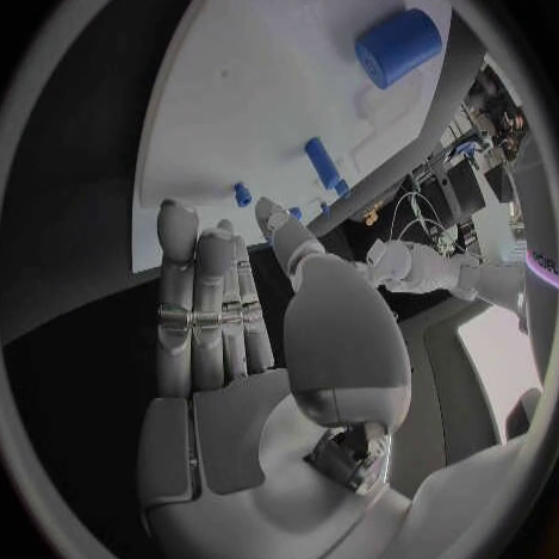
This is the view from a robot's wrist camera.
When pixel [323, 113] and pixel [240, 129] are compared by camera distance, the farther is pixel [323, 113].
The camera's distance to pixel [166, 157] comes out to 6.9cm.
In the real scene, pixel [346, 159] and pixel [240, 129] are separated by 18.0cm, point to point.
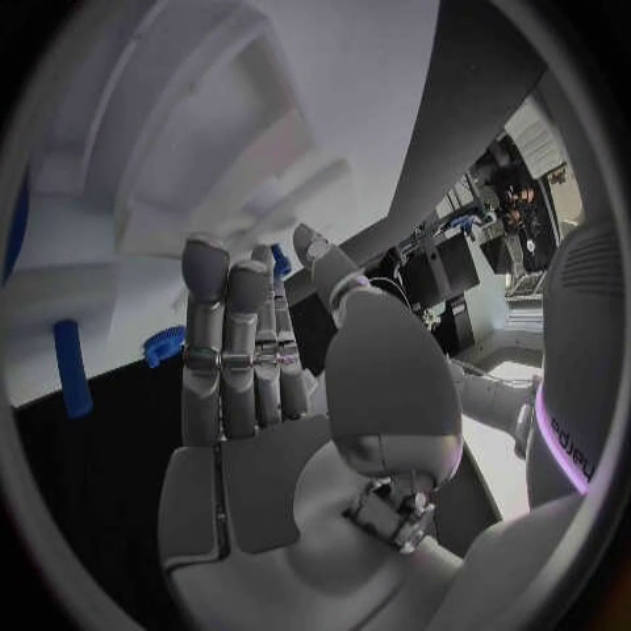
When pixel [376, 151] and pixel [366, 195] are compared by camera distance, the farther is pixel [366, 195].
The camera's distance to pixel [391, 150] comes out to 8.9cm.
In the real scene, pixel [287, 193] and pixel [274, 229] are separated by 3.1cm, point to point.
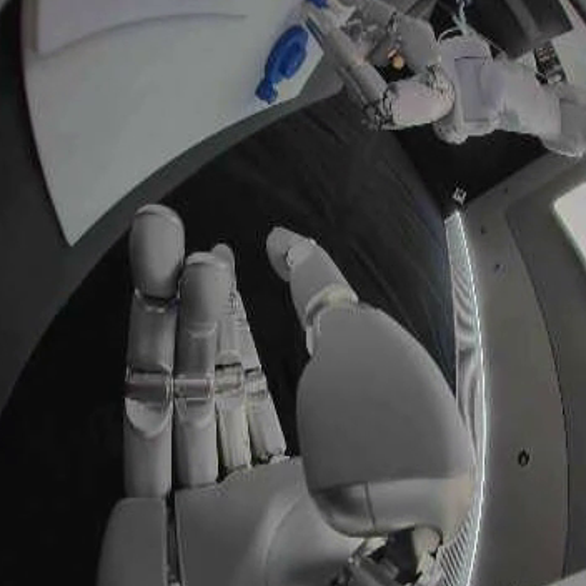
When pixel [388, 222] and pixel [190, 162] are compared by camera distance, the farther is pixel [388, 222].
The camera's distance to pixel [257, 104] comes out to 26.1cm.
In the real scene, pixel [388, 222] and pixel [420, 235] are separated by 64.3cm, point to point.
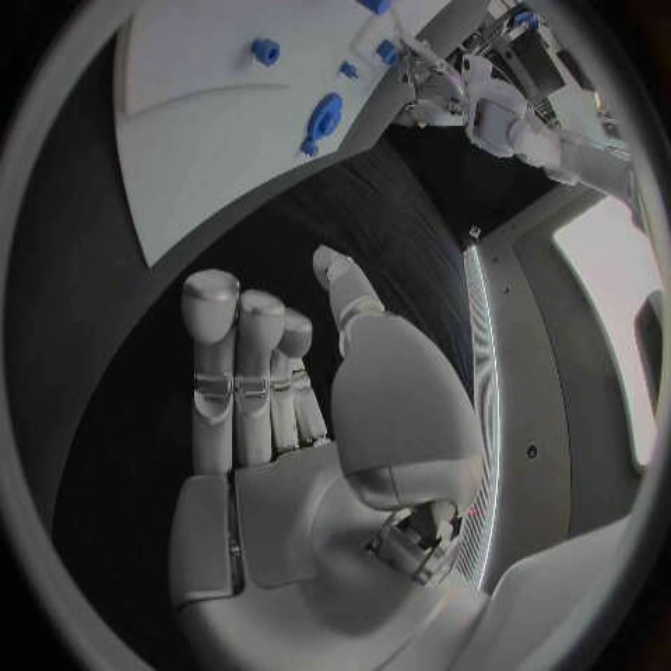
When pixel [214, 182] and pixel [260, 195] are compared by camera distance, the farther is pixel [260, 195].
The camera's distance to pixel [196, 169] comes out to 10.9cm.
In the real scene, pixel [260, 195] and pixel [178, 215] are separated by 17.3cm, point to point.
